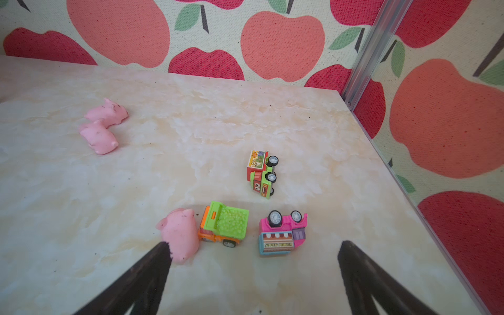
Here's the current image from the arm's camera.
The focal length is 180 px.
When the orange-green truck near (261, 172) is moved to the pink pig near (181, 234), does it go right or left in the photo?
Options: left | right
Answer:
left
In the frame, is the green-and-orange truck near (224, 226) right or left of the jaws?
Options: right | left
Answer:
left
Compared with the pink truck near (282, 234), is the pink pig near (181, 234) on the right or the left in the picture?
Options: left | right
Answer:
left
Tell me if the green-and-orange truck near (224, 226) is up or down from the orange-green truck near (261, 172) in this photo.
Options: down | up
Answer:
down
Would the fingertips stop short of being level with the green-and-orange truck near (224, 226) if the gripper moved 0.1 meters the way it points?
Options: Yes | No
Answer:
No
In image coordinates, must the pink truck near (282, 234) move up or down to reach the orange-green truck near (261, 172)?
Options: up | down
Answer:
up
The pink pig near (181, 234) is the goal: which vertical direction on screen gets the orange-green truck near (261, 172) there?
Options: down | up
Answer:
down
